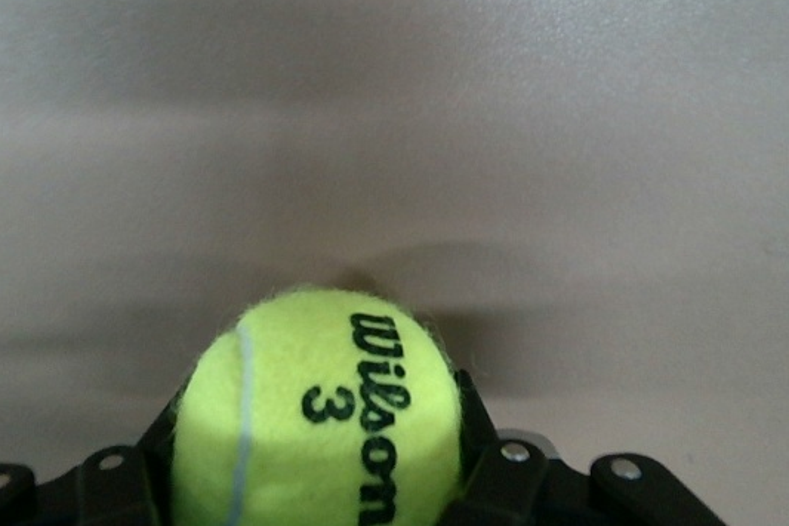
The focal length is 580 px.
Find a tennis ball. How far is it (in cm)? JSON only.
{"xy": [320, 408], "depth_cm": 10.0}
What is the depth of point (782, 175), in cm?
14.5
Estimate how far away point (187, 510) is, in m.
0.103
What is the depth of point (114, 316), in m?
0.161
